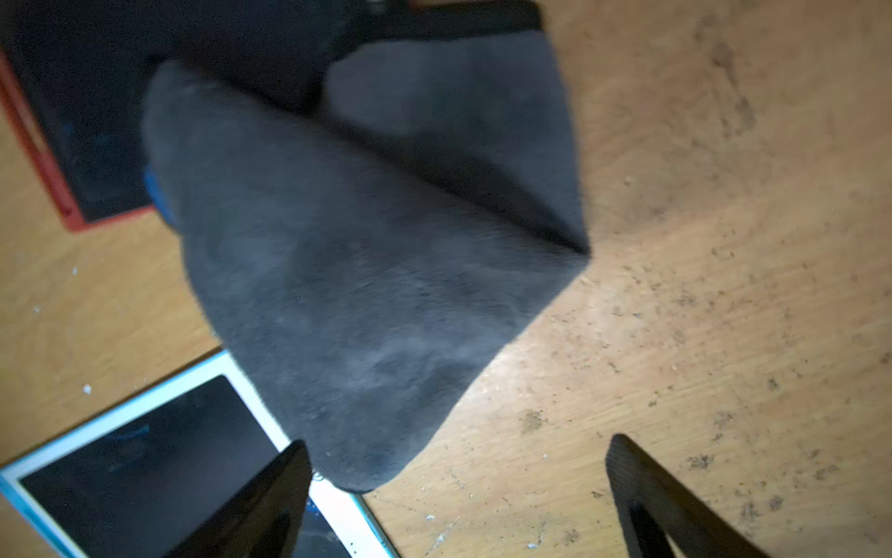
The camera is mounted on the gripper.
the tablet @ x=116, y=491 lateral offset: left: 24.6 cm
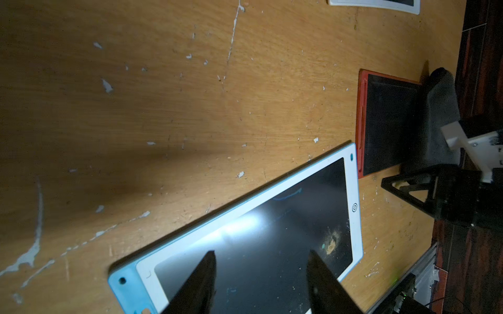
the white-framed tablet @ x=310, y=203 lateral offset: right: 6.5 cm
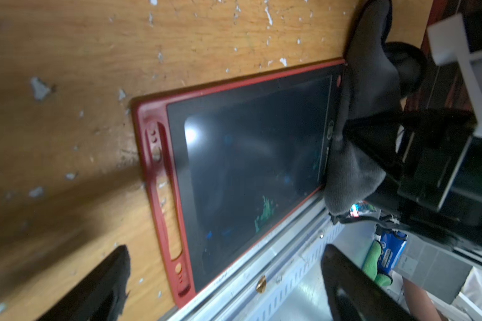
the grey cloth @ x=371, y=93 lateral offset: right: 16.0 cm
